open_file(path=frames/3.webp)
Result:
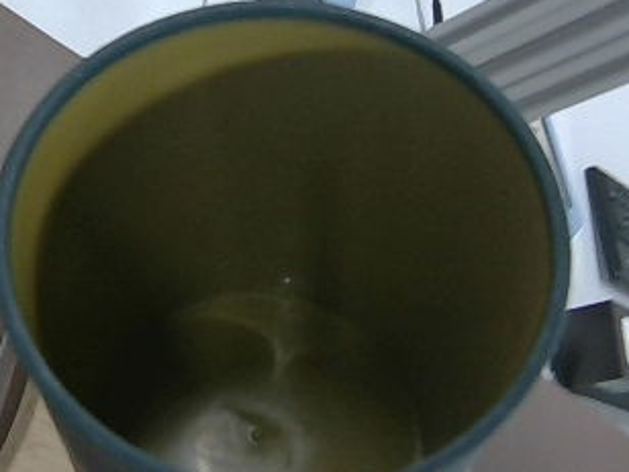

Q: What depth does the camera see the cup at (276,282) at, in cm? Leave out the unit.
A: 19
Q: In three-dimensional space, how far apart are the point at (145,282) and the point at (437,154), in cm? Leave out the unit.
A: 6
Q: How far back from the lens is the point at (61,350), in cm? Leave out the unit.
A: 16
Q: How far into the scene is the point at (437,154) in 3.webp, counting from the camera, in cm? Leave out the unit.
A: 15
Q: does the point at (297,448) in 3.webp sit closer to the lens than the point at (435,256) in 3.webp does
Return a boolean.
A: false
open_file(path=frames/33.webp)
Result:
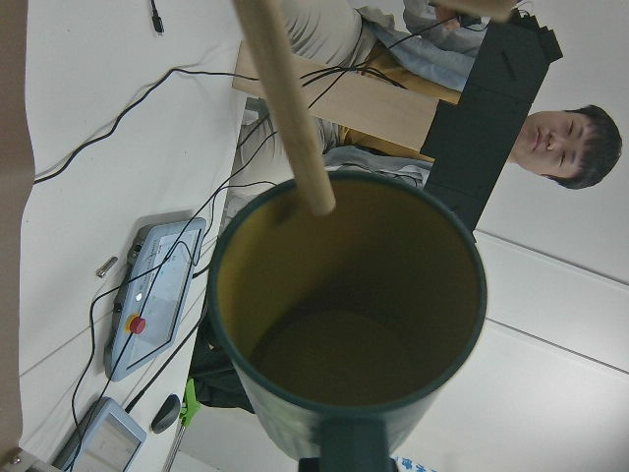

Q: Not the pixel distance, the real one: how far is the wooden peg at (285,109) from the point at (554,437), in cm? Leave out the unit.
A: 290
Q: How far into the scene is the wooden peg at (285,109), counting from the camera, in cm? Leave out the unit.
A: 12
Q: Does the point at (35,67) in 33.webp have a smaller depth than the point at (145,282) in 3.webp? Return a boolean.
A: false
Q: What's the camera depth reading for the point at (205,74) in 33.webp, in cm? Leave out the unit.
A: 80
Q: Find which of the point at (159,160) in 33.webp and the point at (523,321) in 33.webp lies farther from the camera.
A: point at (523,321) in 33.webp
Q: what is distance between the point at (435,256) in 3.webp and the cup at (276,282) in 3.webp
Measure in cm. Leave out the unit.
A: 4
